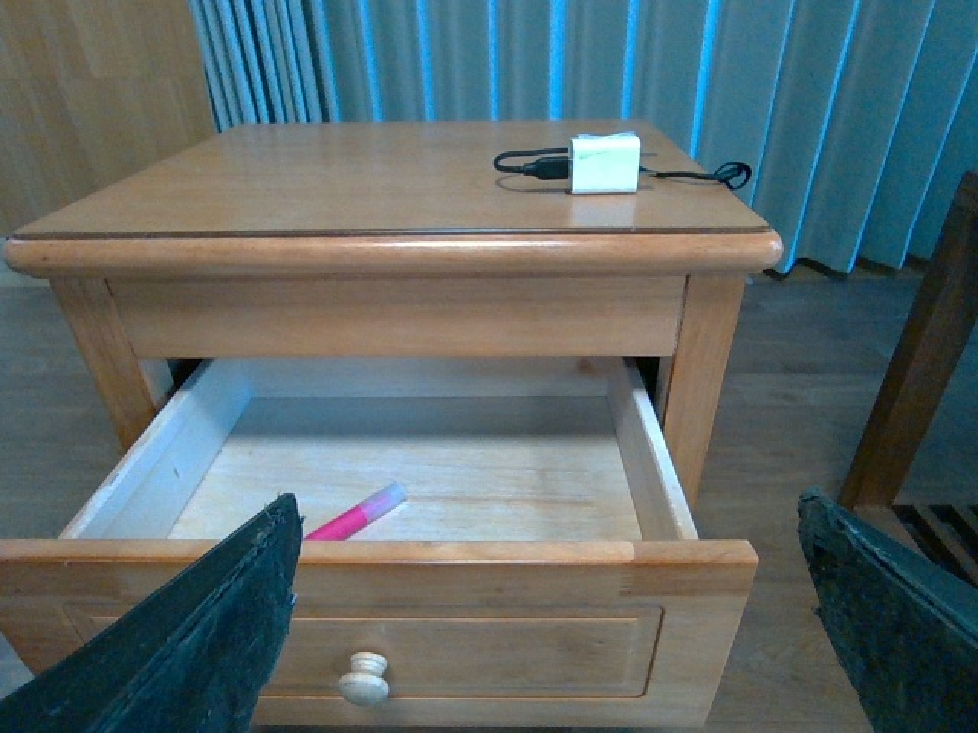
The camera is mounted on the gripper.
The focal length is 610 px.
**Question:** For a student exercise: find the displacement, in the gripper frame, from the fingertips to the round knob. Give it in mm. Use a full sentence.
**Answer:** In the end effector's own frame, reaching the round knob takes a move of 70mm to the left, 211mm down and 103mm forward.

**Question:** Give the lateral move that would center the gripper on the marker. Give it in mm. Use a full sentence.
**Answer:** For the fingers to line up with the marker, the hand should shift 114mm to the left.

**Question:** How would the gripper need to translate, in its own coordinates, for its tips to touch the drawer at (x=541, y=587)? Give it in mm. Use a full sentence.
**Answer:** From the current fingertip position, the drawer is reached by moving 16mm to the right, 156mm down and 118mm forward.

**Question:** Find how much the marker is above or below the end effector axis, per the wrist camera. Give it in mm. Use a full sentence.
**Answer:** In the wrist camera image, the vertical offset of the marker from the gripper's pointing line is 239mm down.

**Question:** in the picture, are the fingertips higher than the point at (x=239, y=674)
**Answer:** Yes.

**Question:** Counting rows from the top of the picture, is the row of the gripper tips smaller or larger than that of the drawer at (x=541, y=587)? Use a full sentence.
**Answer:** The row number is smaller for the gripper tips.

